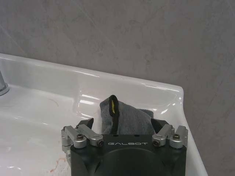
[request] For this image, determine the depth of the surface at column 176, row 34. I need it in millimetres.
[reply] 270 millimetres, roughly.
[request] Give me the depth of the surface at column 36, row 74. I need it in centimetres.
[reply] It's 33.0 centimetres away.
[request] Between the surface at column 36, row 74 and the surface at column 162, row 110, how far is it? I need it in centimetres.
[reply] 28.9 centimetres
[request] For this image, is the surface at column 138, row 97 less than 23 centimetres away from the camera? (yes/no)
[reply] No
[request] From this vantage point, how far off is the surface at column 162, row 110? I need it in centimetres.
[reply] That's 28.5 centimetres.
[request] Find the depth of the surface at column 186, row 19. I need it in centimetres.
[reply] I'd estimate 25.6 centimetres.
